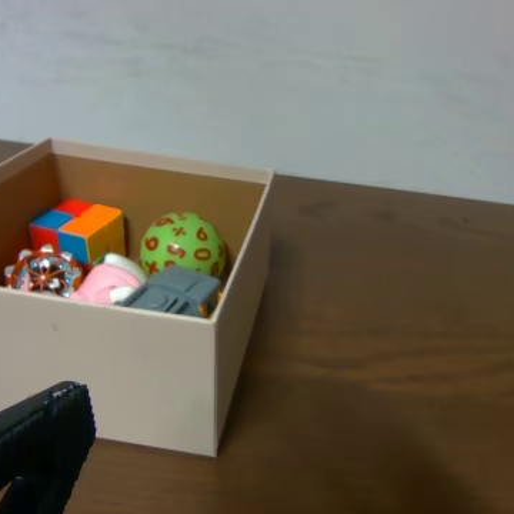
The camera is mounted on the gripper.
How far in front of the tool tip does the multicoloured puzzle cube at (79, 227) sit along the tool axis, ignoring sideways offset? 24.9 centimeters
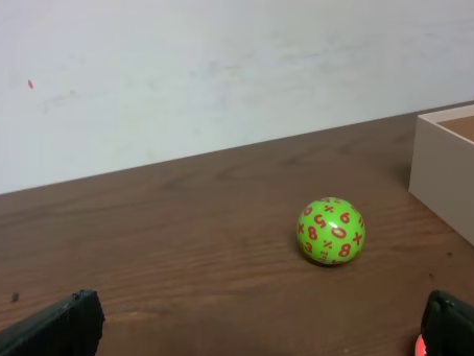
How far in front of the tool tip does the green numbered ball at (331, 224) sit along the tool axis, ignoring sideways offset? 19.2 centimeters
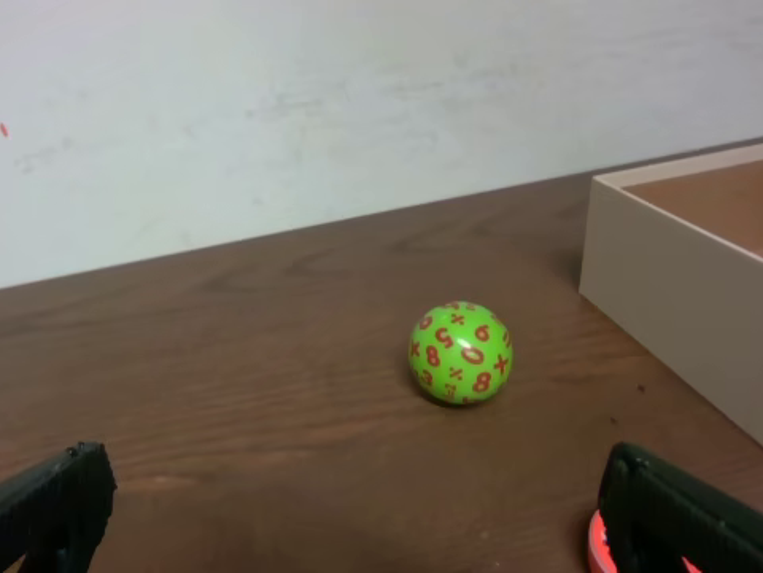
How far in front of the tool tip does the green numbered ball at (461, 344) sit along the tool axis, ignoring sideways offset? 19.2 centimeters
